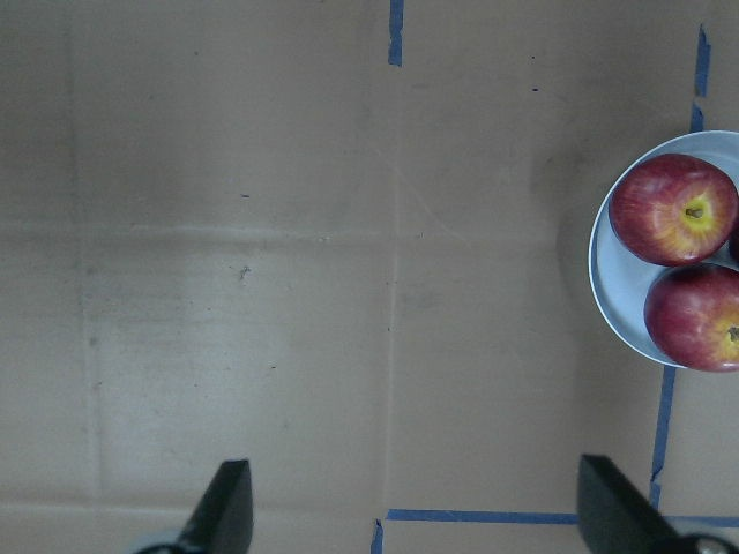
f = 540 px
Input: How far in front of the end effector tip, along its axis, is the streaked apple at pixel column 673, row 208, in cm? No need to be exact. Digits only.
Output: 21
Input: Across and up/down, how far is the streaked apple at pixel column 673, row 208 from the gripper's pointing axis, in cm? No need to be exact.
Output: right: 19, then up: 8
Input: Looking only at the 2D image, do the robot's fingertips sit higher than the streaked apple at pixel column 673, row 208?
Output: no
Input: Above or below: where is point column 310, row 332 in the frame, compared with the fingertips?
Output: above
